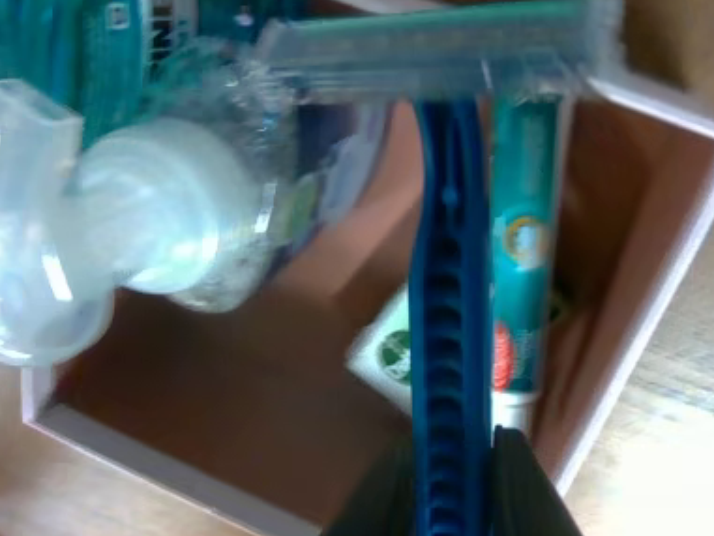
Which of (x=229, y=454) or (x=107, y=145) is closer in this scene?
(x=107, y=145)

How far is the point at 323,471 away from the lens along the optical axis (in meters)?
0.270

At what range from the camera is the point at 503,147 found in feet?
0.697

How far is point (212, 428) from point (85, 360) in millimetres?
60

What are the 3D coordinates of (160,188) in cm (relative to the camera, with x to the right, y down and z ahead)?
(-4.4, -1.8, 14.6)

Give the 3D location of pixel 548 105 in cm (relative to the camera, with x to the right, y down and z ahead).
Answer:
(6.9, -5.8, 20.9)

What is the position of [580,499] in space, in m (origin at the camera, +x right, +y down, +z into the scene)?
(0.109, 0.113, 0.289)

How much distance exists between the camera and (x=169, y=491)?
0.805 ft

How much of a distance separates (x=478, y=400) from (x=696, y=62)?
7.27 inches

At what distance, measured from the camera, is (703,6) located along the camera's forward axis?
194 millimetres

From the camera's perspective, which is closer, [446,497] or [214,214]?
[446,497]

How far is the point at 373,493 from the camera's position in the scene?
0.074m

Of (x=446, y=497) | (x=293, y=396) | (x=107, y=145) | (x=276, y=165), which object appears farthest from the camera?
(x=293, y=396)

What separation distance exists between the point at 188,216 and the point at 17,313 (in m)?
0.042

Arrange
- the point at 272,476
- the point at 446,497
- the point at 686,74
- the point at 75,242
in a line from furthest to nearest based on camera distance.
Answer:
the point at 272,476, the point at 686,74, the point at 75,242, the point at 446,497

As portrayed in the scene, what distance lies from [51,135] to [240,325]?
21.4cm

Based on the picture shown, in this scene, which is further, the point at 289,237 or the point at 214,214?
the point at 289,237

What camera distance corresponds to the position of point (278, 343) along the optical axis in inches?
12.29

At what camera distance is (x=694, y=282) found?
0.230m

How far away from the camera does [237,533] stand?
387 mm

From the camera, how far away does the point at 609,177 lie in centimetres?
22.6

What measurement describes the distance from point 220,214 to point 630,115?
0.507 feet
